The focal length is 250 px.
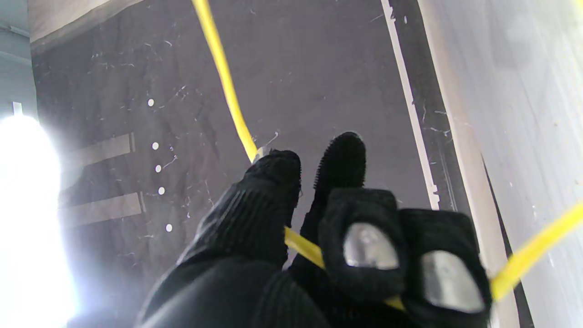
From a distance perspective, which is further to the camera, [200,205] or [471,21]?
[200,205]

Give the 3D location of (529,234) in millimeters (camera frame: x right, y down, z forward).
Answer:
(290, 83, 298)

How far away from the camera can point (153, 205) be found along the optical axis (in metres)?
0.622

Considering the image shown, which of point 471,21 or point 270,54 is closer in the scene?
point 471,21

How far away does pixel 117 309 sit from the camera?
2.134 ft

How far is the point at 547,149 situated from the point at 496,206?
0.160 metres

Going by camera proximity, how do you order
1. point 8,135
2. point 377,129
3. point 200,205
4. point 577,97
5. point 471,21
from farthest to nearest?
1. point 8,135
2. point 200,205
3. point 377,129
4. point 471,21
5. point 577,97

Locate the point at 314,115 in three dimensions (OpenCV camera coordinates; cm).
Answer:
(4.9, -10.5, 51.8)

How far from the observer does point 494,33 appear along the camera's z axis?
0.250 meters

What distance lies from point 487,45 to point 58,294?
1119 millimetres

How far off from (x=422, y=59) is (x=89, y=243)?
0.928 metres

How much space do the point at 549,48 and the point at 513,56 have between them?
0.149 feet

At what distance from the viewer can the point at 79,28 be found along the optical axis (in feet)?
2.317

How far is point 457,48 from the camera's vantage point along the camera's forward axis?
0.340 m

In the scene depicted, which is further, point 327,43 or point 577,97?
point 327,43

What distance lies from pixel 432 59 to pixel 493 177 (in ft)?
0.738

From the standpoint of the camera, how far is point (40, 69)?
29.59 inches

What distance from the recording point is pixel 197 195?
585mm

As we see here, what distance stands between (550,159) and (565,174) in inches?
0.73

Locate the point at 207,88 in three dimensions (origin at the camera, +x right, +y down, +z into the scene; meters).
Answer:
(-0.199, -0.186, 0.592)

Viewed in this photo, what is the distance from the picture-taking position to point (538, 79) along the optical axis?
21.2cm

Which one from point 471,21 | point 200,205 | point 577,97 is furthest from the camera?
point 200,205

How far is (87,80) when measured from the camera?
696mm
